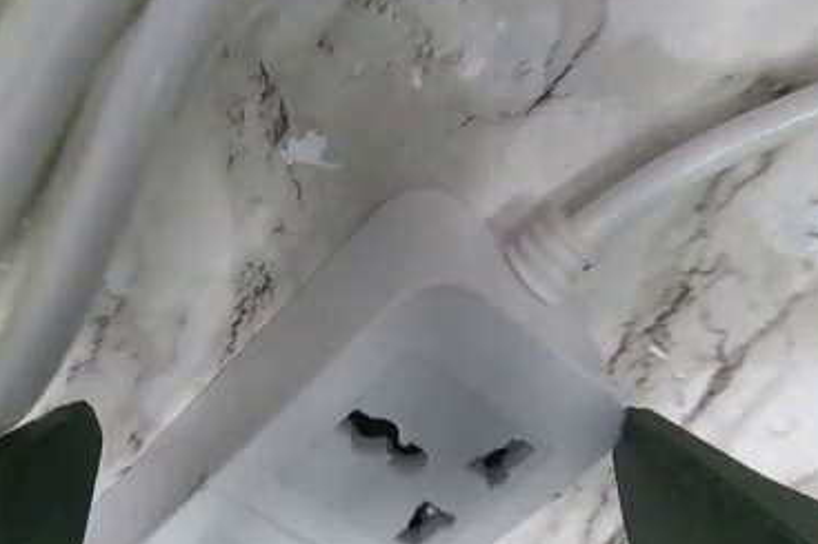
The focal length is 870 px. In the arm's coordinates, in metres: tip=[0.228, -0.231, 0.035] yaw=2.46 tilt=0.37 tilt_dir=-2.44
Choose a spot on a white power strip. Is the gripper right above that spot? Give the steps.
White power strip: pixel (414, 405)
Spot straight below the gripper: (354, 427)
Error right in the picture ≈ 0.009 m
Error up in the picture ≈ 0.011 m
Picture right, in the arm's axes = (cos(yaw), sin(yaw)) = (cos(2.46), sin(2.46)) = (-0.777, 0.630)
Picture up, in the arm's axes = (-sin(yaw), cos(yaw)) = (-0.630, -0.777)
Move = error right · picture right + error up · picture up = 0.009 · (-0.777, 0.630) + 0.011 · (-0.630, -0.777) = (-0.014, -0.003) m
Goal = tip + move = (0.228, -0.231) + (-0.014, -0.003) = (0.214, -0.234) m
Distance to move = √((-0.014)² + (-0.003)²) = 0.014 m
Lined up (within 0.02 m)? 0.014 < 0.02, so yes
